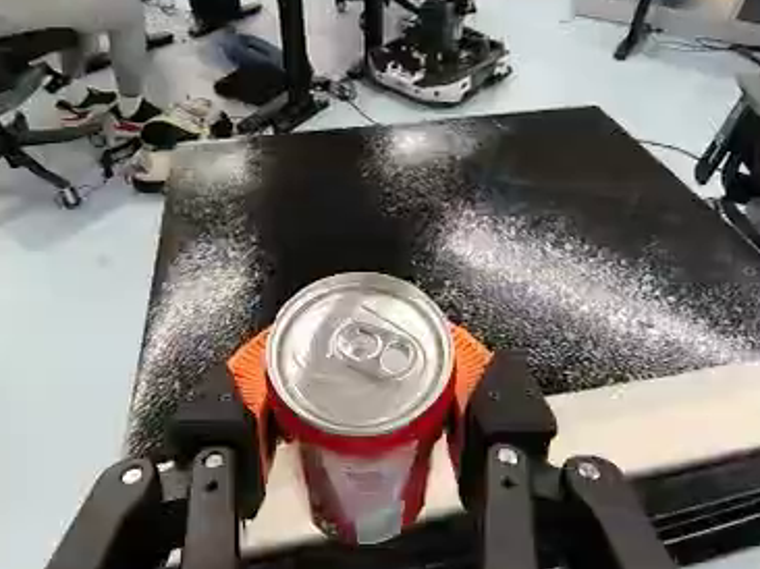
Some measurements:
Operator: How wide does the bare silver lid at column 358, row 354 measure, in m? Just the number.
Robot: 0.057
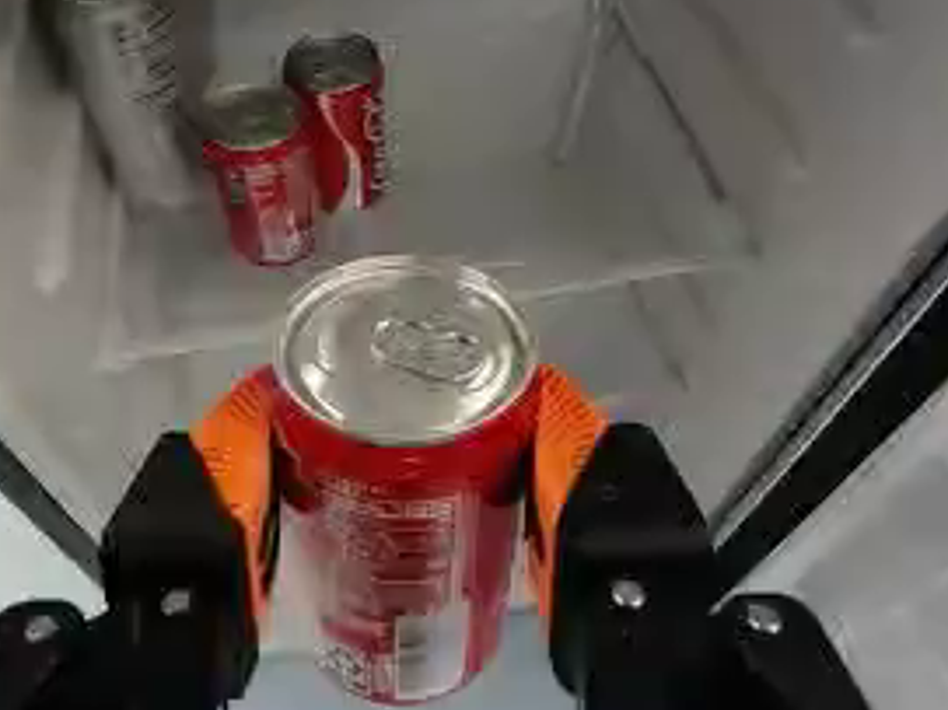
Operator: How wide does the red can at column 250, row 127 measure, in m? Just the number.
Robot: 0.050
